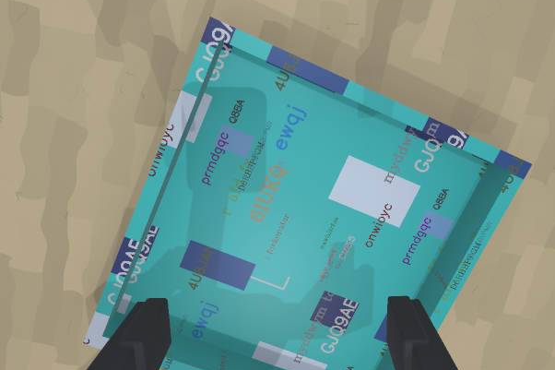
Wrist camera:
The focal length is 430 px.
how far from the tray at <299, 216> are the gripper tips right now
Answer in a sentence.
The distance from the fingertips to the tray at <299, 216> is 9.2 cm.
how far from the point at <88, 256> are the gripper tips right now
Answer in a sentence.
The distance from the fingertips to the point at <88, 256> is 14.2 cm.
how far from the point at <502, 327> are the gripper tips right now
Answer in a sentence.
The distance from the fingertips to the point at <502, 327> is 18.3 cm.
